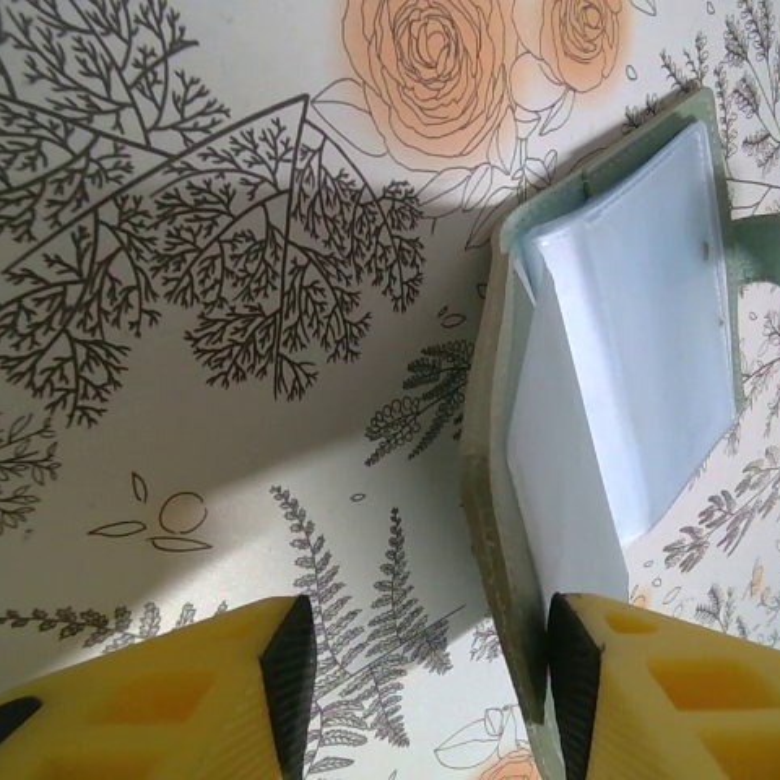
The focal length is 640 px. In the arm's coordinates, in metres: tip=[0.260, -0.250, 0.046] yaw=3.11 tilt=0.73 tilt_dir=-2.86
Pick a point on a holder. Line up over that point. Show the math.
Holder: pixel (626, 325)
Spot straight below the gripper: (317, 545)
Offset right in the image ~ 0.081 m
Offset up in the image ~ 0.034 m
Image right, in the arm's axes = (cos(yaw), sin(yaw)) = (cos(3.11), sin(3.11)) = (-1.000, 0.032)
Image up, in the arm's axes = (-sin(yaw), cos(yaw)) = (-0.032, -1.000)
Move = offset right * image right + offset up * image up = 0.081 * (-1.000, 0.032) + 0.034 * (-0.032, -1.000) = (-0.082, -0.031) m
New position = tip + move = (0.260, -0.250) + (-0.082, -0.031) = (0.178, -0.281) m
Distance to move = sqrt((-0.082)**2 + (-0.031)**2) = 0.088 m
Lined up before the move (within 0.02 m)? 0.088 >= 0.02, so no
